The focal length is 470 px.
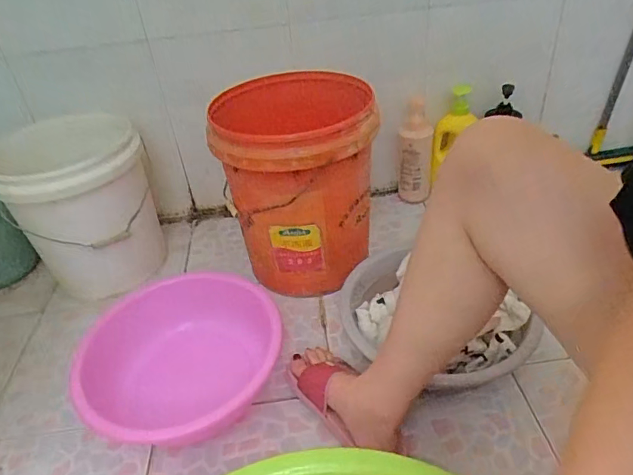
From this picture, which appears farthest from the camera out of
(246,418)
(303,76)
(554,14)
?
(554,14)

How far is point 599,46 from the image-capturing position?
1.153 metres

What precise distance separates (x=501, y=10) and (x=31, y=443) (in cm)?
118.7

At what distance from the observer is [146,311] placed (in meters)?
0.850

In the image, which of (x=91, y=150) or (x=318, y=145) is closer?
(x=318, y=145)

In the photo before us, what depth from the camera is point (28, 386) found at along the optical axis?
32.40 inches

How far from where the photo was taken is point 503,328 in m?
0.726

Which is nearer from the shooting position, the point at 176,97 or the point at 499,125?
the point at 176,97

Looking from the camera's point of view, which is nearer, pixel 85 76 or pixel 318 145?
pixel 318 145

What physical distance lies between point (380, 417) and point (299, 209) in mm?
359

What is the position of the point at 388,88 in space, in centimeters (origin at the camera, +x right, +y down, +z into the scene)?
(15.9, -33.3, 104.9)

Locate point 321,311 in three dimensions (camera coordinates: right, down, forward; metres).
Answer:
(0.009, 0.147, 0.939)

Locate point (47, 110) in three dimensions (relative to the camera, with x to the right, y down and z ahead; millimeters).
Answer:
(-538, -255, 943)

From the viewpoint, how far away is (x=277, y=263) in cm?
91.2

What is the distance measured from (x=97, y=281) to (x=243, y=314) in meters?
0.328

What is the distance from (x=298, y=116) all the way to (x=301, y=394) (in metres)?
0.558

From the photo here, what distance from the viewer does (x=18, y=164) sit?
3.466 ft

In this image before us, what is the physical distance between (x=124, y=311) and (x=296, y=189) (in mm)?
379

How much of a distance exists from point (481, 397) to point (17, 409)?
30.20 inches

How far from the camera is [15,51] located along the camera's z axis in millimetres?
856

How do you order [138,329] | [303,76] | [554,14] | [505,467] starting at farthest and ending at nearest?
[554,14]
[303,76]
[138,329]
[505,467]

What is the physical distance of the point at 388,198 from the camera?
1213 mm

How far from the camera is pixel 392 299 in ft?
2.766
